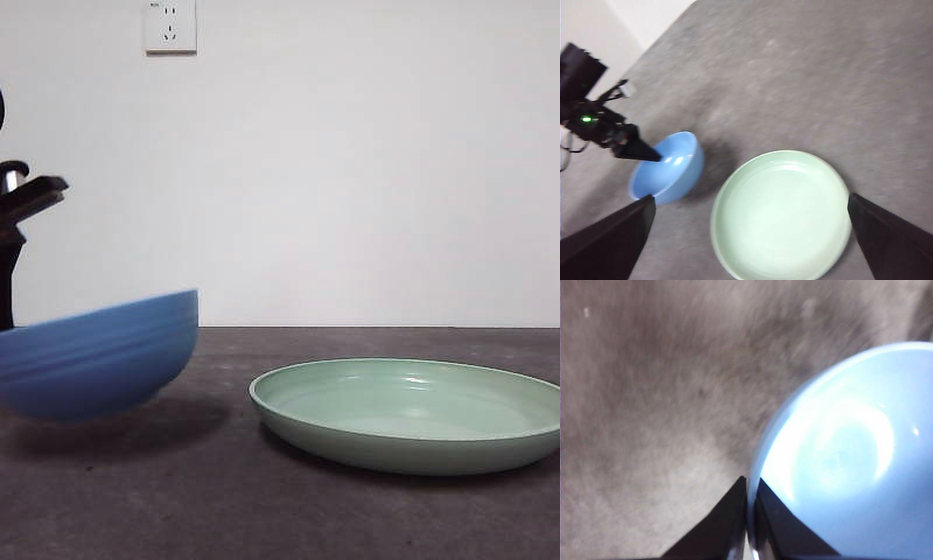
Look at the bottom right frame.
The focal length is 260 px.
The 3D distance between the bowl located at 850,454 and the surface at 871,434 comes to 2 cm.
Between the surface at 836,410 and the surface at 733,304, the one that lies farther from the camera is the surface at 836,410.
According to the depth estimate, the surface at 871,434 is 18 cm from the camera.
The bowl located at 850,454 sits 18 cm from the camera.
